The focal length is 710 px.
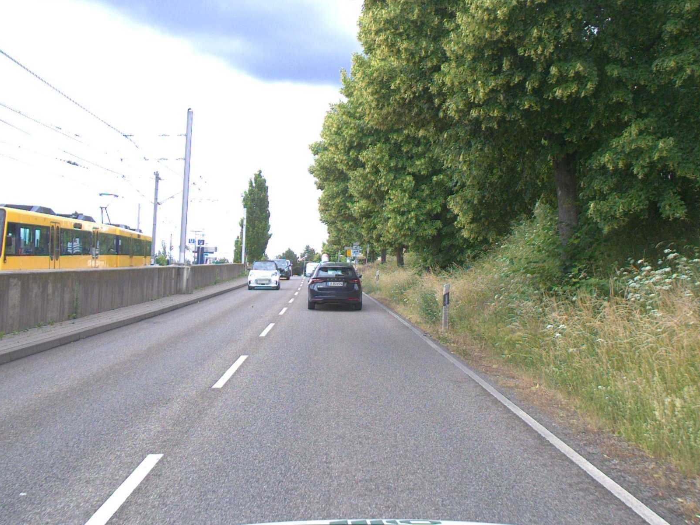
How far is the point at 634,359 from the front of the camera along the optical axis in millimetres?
7839

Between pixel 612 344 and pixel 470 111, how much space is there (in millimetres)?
4598

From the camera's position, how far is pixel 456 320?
15690 millimetres

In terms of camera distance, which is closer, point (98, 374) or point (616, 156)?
point (98, 374)

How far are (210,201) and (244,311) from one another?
103ft

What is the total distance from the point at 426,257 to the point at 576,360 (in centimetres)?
2069

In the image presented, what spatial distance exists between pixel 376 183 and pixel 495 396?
1805 centimetres

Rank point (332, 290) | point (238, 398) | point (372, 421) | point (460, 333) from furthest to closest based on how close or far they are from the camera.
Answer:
point (332, 290)
point (460, 333)
point (238, 398)
point (372, 421)

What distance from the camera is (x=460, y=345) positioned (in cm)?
1285

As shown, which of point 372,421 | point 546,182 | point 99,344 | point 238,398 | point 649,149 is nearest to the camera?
point 372,421

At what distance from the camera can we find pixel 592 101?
11.6 m

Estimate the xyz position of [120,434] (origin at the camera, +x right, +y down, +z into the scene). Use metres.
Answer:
(-2.05, 1.46, 6.31)

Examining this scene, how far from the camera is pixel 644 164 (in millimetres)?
10294

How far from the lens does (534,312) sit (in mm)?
11882

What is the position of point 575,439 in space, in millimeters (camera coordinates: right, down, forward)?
(2032, 1520, 6390)

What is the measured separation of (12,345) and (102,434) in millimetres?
6028

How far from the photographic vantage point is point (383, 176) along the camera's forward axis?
25.3 metres

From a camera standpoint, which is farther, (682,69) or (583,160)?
(583,160)

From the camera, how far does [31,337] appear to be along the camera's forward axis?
12.6 m

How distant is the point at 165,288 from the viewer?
25229 mm

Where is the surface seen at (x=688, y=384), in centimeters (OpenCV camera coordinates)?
(299, 103, 625)

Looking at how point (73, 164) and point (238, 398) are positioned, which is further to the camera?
point (73, 164)

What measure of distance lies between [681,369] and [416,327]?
410 inches
